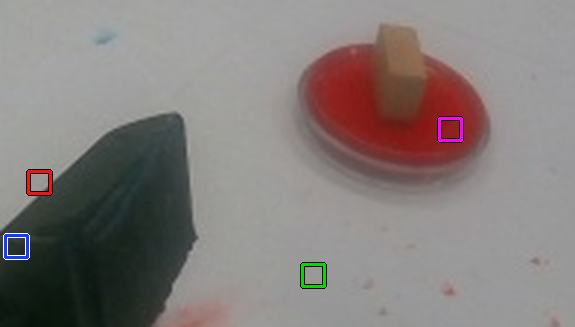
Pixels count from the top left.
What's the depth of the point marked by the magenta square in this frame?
I'd say 0.245 m.
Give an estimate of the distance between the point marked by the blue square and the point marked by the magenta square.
Around 0.201 m.
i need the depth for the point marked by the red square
It's about 0.219 m away.
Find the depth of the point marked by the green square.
Roughly 0.206 m.
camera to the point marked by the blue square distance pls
The depth is 0.068 m.
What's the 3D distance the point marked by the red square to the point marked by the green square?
Straight line: 0.095 m.
